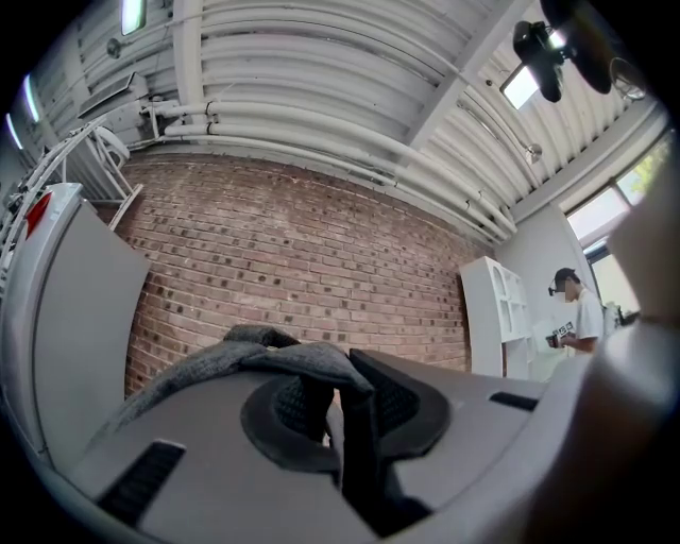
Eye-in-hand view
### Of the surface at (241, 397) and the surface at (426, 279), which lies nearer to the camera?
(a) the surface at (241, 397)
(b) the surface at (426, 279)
a

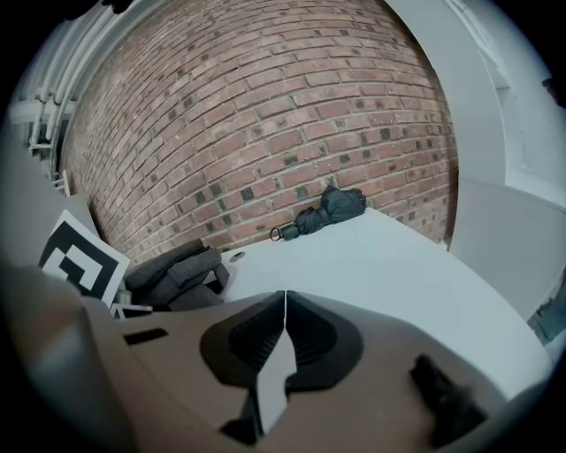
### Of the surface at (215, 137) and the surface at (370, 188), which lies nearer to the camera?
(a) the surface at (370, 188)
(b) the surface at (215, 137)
b

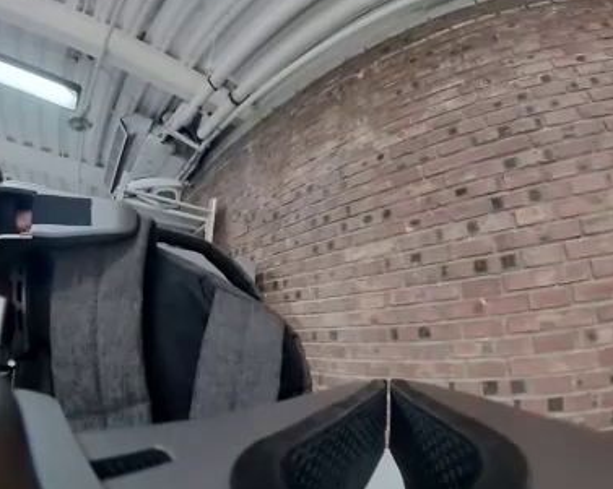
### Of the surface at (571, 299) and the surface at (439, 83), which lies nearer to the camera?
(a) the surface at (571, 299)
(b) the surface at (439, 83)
a

